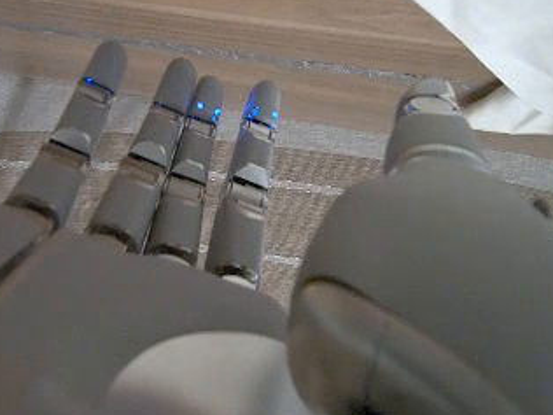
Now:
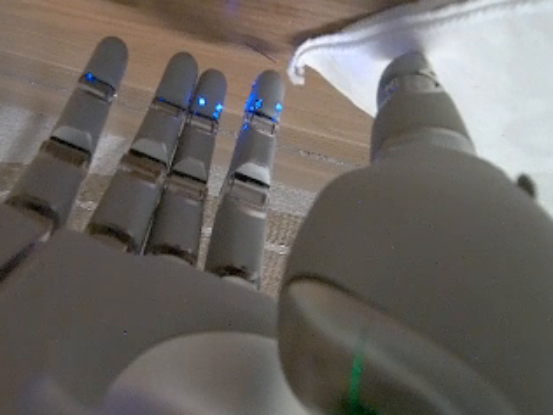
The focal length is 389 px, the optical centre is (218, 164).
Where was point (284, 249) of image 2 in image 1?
[291, 184]
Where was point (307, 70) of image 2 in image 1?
out of view
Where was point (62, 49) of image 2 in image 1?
out of view
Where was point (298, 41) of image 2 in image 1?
out of view
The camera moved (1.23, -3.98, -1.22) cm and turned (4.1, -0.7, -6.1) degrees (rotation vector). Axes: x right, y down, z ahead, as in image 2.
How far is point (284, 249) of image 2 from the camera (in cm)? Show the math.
Match in image 1: (291, 184)
Lens distortion: small, but non-square pixels can throw off triangulation
Estimated depth ~ 61.7 cm
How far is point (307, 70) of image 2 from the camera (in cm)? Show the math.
Match in image 1: out of view, so can't triangulate
Estimated depth ~ 19.5 cm
